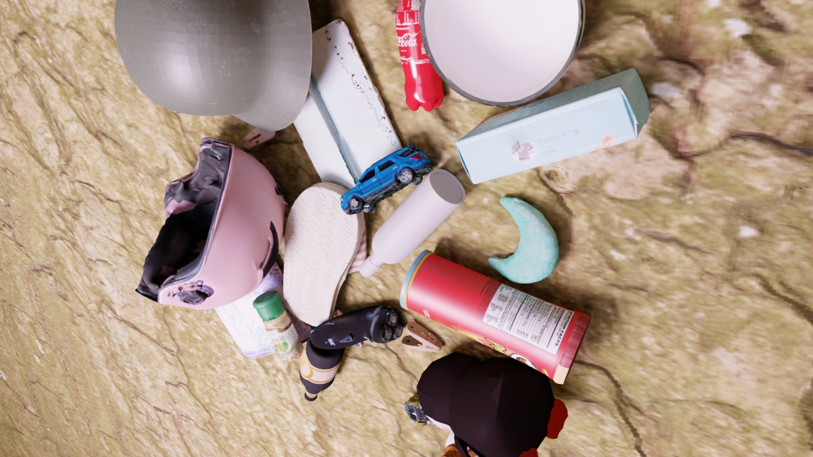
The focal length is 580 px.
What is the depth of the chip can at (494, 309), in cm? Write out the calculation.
Edge pixels: (405, 277), (577, 351)
True size across the line of sight ≈ 22.7 cm
Apparent size = √((577 - 405)² + (351 - 277)²) = 187 px
Depth = focal length × true size / apparent size = 580 × 22.7 / 187 = 70.4 cm
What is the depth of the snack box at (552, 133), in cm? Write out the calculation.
Edge pixels: (462, 163), (648, 98)
True size across the line of sight ≈ 19.3 cm
Apparent size = √((648 - 462)² + (163 - 98)²) = 197 px
Depth = focal length × true size / apparent size = 580 × 19.3 / 197 = 56.8 cm
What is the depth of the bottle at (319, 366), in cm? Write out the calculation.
Edge pixels: (324, 349), (311, 401)
True size across the line of sight ≈ 8.7 cm
Apparent size = √((324 - 311)² + (401 - 349)²) = 54 px
Depth = focal length × true size / apparent size = 580 × 8.7 / 54 = 93.4 cm
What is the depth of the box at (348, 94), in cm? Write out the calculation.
Edge pixels: (313, 32), (374, 163)
True size across the line of sight ≈ 17.8 cm
Apparent size = √((374 - 313)² + (163 - 32)²) = 145 px
Depth = focal length × true size / apparent size = 580 × 17.8 / 145 = 71.2 cm
